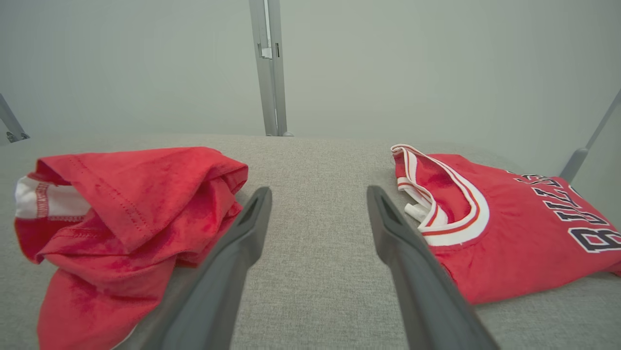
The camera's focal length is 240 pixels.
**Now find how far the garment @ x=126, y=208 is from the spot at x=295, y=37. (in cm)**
57.2 cm

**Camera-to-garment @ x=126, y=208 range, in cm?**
15.4 cm

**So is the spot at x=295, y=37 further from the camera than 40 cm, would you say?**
yes

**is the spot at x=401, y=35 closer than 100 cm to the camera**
yes

